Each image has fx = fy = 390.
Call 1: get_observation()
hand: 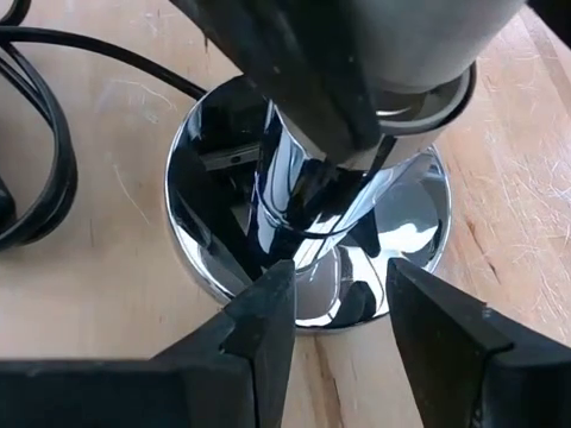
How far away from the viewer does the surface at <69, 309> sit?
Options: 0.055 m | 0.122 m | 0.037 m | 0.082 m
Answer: 0.122 m
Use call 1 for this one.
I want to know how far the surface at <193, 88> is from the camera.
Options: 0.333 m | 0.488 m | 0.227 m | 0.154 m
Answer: 0.154 m
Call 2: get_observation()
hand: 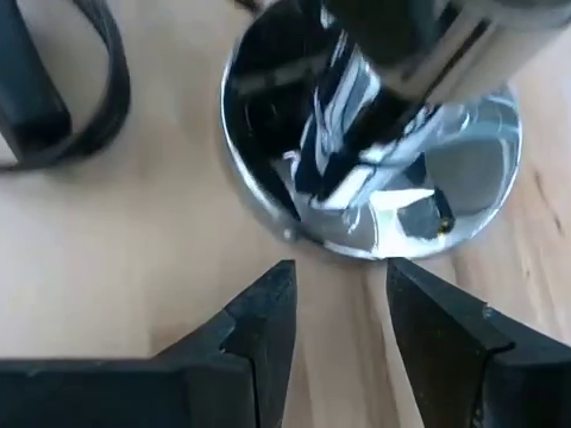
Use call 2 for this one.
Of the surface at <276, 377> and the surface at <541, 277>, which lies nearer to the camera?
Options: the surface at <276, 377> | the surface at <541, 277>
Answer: the surface at <276, 377>
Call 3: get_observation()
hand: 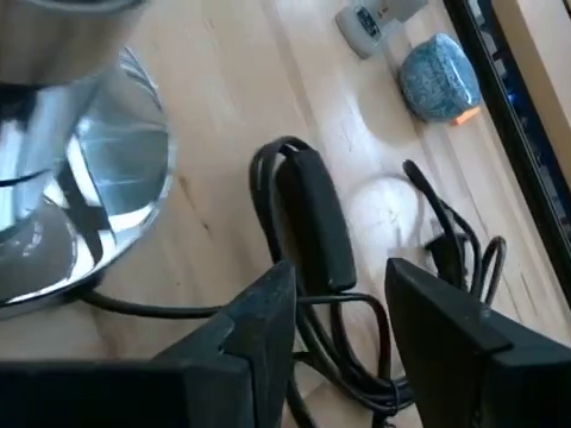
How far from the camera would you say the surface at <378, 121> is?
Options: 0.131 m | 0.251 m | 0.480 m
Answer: 0.251 m
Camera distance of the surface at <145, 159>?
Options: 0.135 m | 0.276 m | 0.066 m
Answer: 0.135 m
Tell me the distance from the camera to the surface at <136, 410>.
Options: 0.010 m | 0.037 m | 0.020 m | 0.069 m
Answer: 0.037 m
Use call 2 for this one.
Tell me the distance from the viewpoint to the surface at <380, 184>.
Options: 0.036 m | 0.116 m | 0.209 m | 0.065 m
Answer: 0.116 m
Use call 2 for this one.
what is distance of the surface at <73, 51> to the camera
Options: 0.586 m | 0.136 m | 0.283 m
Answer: 0.136 m
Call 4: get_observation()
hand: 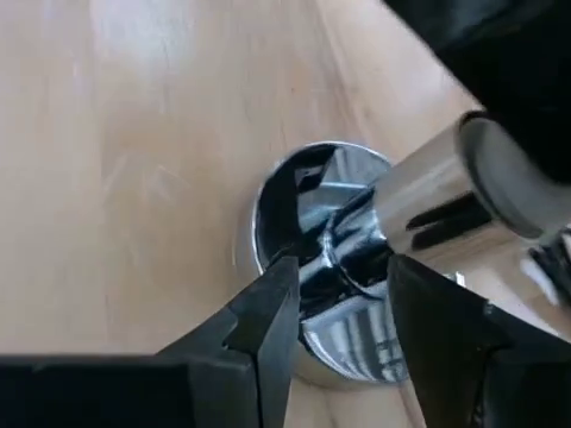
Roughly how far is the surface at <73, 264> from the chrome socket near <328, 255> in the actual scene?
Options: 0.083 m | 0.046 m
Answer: 0.083 m
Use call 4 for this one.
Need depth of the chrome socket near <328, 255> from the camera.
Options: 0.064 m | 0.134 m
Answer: 0.134 m
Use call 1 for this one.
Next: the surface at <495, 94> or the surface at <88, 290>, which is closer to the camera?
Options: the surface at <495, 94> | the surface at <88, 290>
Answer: the surface at <88, 290>
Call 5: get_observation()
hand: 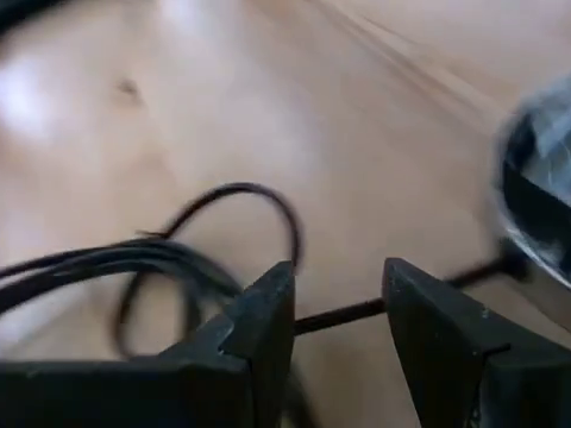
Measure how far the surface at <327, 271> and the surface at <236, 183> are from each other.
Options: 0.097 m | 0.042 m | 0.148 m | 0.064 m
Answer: 0.064 m
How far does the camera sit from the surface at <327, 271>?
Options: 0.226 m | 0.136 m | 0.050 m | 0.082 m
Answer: 0.136 m
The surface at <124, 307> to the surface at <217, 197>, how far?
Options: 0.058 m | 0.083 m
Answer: 0.058 m
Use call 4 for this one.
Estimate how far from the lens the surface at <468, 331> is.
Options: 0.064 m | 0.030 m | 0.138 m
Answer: 0.064 m
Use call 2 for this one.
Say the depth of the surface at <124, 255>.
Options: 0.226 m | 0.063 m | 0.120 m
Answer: 0.120 m
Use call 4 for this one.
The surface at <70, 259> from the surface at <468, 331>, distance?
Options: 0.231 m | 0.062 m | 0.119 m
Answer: 0.119 m
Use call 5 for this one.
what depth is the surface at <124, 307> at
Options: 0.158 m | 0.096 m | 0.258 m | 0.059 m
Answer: 0.158 m
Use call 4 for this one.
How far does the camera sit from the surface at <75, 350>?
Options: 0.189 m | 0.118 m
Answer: 0.118 m
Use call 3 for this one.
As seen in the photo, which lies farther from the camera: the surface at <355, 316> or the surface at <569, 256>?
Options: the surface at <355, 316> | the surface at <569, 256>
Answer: the surface at <569, 256>
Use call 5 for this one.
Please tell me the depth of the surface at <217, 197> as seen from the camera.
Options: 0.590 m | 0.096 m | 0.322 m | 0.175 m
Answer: 0.175 m
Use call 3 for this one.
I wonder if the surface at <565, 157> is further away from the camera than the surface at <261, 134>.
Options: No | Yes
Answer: Yes
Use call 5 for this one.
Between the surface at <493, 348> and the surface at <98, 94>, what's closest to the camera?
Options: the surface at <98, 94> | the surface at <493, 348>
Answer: the surface at <493, 348>
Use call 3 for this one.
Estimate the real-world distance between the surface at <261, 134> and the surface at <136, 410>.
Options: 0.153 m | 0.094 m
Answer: 0.153 m
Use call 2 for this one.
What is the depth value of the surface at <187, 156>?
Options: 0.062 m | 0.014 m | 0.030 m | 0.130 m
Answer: 0.130 m
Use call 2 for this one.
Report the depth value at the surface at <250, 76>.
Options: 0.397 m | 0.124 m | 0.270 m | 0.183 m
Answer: 0.124 m
